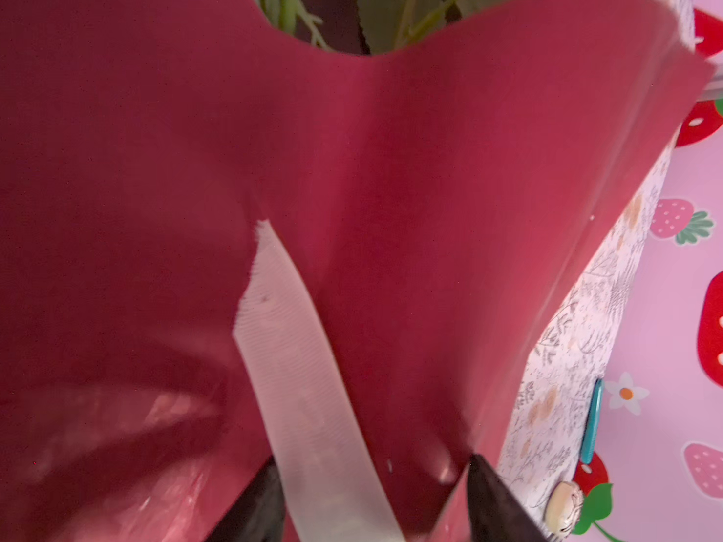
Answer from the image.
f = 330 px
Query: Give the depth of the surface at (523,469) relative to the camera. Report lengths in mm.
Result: 341 mm.
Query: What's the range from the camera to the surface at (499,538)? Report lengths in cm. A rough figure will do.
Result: 6 cm.
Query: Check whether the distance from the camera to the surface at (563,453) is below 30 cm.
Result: No.
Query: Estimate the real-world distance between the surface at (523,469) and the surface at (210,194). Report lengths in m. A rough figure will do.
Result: 0.41 m.
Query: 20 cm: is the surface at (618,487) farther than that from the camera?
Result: Yes.
